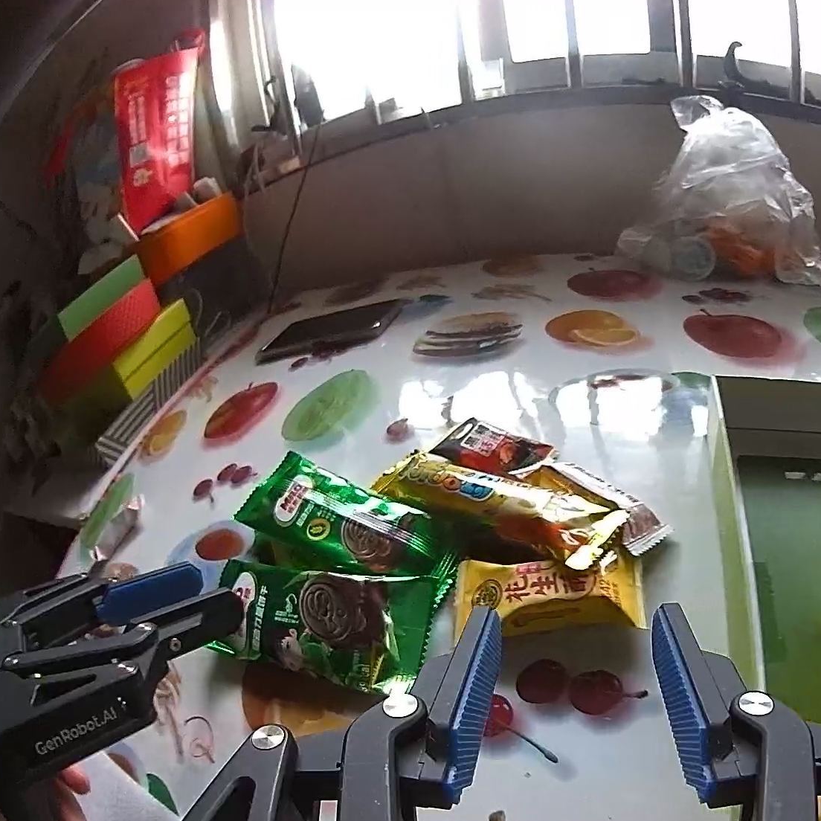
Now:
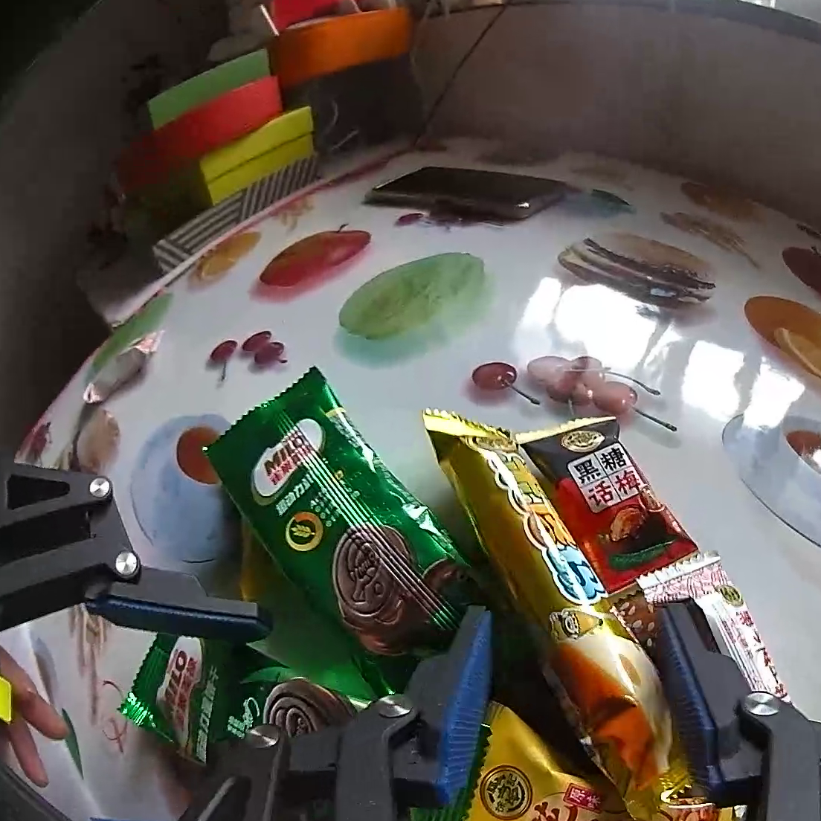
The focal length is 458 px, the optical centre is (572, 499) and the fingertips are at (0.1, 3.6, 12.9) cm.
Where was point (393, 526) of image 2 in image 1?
[371, 508]
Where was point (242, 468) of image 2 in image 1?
[265, 514]
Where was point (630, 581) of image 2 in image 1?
[519, 471]
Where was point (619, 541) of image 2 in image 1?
[509, 462]
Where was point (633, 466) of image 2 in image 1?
[494, 428]
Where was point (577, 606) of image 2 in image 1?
[491, 496]
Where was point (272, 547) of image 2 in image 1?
[300, 544]
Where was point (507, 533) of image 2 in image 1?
[438, 491]
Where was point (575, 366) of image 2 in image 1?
[446, 404]
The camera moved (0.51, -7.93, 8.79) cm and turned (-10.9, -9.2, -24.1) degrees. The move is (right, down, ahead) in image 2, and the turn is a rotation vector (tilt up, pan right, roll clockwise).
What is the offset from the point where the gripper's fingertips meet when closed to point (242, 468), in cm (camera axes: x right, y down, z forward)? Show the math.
In image 1: (265, 514)
Lens distortion: significant, but it mostly cancels in the depth
Without the rotation = (265, 514) rotated by (10.9, 9.2, 24.1) degrees = (388, 325)
Shift in x = 388 − 242 = 146 px
Pixels from centre = 388 − 572 = -184 px
Depth = (focal length × move right − pixels from centre × move ahead) ÷ shift = (458 × 0.51 − (-184) × 8.79) ÷ 146 = (233.58 − (-1617.36)) ÷ 146 = 1850.94 ÷ 146 = 12.7 cm
Right of the camera ≈ -11.3 cm
Down from the camera ≈ -1.1 cm
From the fingertips = (right, down, depth) − fingertips = (-11.3, -1.1, 12.7) − (0.1, 3.6, 12.9) = (-11.4, -4.7, -0.2) cm
Would the fingertips close on that exact spot? no
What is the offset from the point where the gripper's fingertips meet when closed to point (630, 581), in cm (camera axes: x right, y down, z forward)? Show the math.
In image 1: (519, 471)
Lens distortion: small
Without the rotation = (519, 471) rotated by (10.9, 9.2, 24.1) degrees = (625, 380)
Shift in y = 380 − 581 = -201 px
Pixels from centre = 380 − 499 = -119 px
Depth = (focal length × move down − pixels from centre × move ahead) ÷ shift = (458 × (-7.93) − (-119) × 8.79) ÷ (-201) = (-3631.94 − (-1046.01)) ÷ (-201) = -2585.93 ÷ (-201) = 12.9 cm
Right of the camera = (x − centre x) × depth ÷ focal length = (630 − 572) × 12.9 ÷ 458 = 1.6 cm
Down from the camera = (y − centre y) × depth ÷ focal length = (581 − 499) × 12.9 ÷ 458 = 2.3 cm
From the fingertips = (right, down, depth) − fingertips = (1.6, 2.3, 12.9) − (0.1, 3.6, 12.9) = (1.5, -1.3, 0.0) cm
Would the fingertips close on that exact spot? maybe
